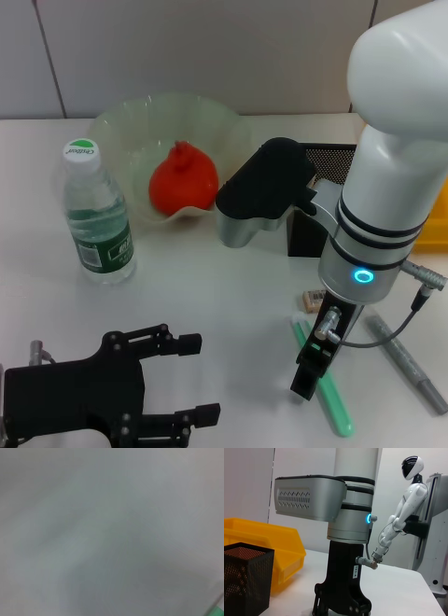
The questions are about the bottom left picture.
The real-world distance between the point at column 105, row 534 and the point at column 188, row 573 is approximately 6 cm.
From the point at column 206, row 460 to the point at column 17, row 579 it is 15 cm.
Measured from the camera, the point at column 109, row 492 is 20 cm away.
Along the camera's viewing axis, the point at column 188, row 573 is 20 cm out.
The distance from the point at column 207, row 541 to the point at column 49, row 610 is 11 cm.
